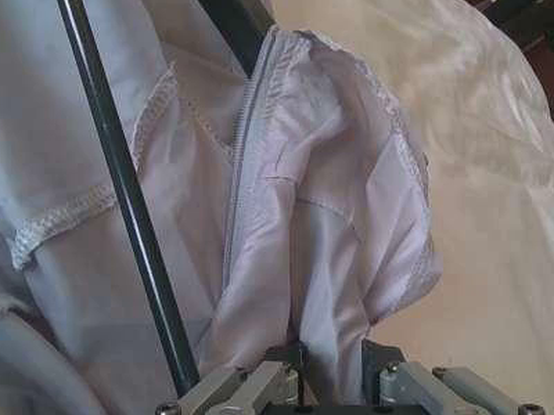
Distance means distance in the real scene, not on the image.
Straight-line distance, the spot at <538, 320> to the spot at <497, 237>? Answer in a sentence.

My estimate is 9.1 centimetres.

What's the distance between the spot at <96, 271> and the spot at <485, 346>? Tell me briefly.

32.5 centimetres or so.

In this photo, does the spot at <510, 231> lie less than 100 centimetres from the point the shot was taken from? Return a boolean.

true

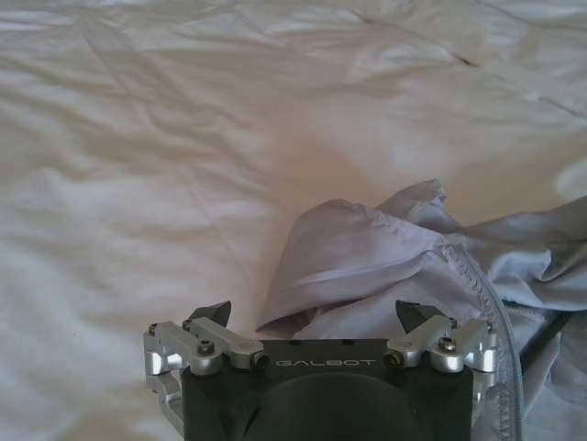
Straight-line distance, the spot at <123, 49> to the spot at <441, 56>? Answer in a sentence.

My estimate is 61.8 centimetres.

What's the distance between the spot at <34, 28> and the spot at <93, 95>? Tell me briefly.

36.4 centimetres or so.

In this photo, does the spot at <34, 28> lie less than 40 centimetres from the point the shot was taken from? Return a boolean.

false

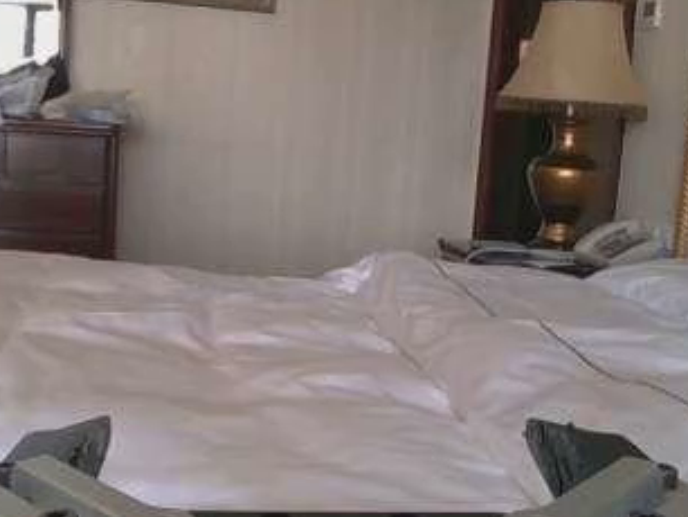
Straight-line distance, the spot at <504, 473> to the spot at <304, 151>? Answer in a sentence.

My estimate is 310.8 centimetres.

What's the distance between the spot at <500, 14> and the spot at <151, 59>? Tell me briefly.

151.4 centimetres or so.

In this photo, does the spot at <500, 14> lie less than 1000 centimetres from the point the shot was taken from? Return a boolean.

true

